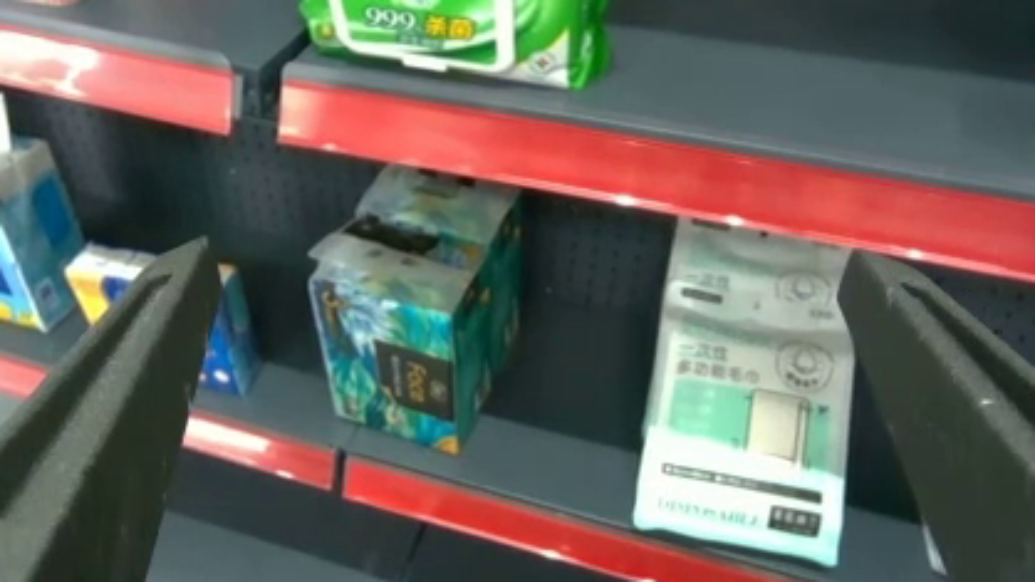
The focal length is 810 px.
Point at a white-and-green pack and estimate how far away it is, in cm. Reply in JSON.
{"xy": [753, 375], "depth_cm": 72.8}
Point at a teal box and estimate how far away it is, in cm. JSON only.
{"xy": [417, 268], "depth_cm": 66.5}
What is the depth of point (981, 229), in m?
0.426
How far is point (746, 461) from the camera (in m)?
0.703
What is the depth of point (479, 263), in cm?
68.3
